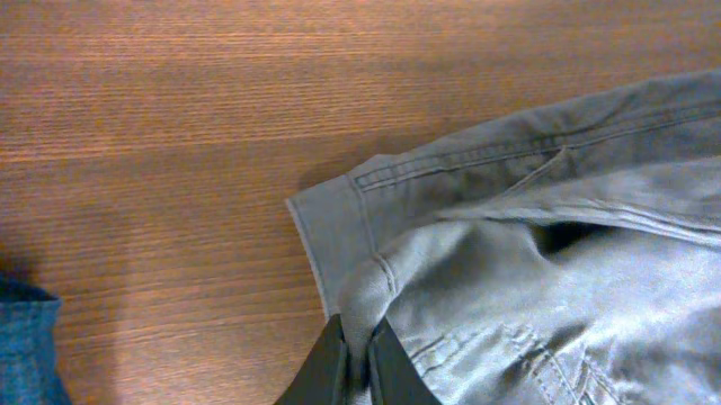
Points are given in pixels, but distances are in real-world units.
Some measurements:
point-to-point distance the point at (x=393, y=134)–the point at (x=95, y=92)	17.5 cm
the point at (x=694, y=341) camera depth	23.5 cm
the point at (x=420, y=192) z distance from camera	22.5 cm
the point at (x=83, y=20) camera distance	20.8 cm
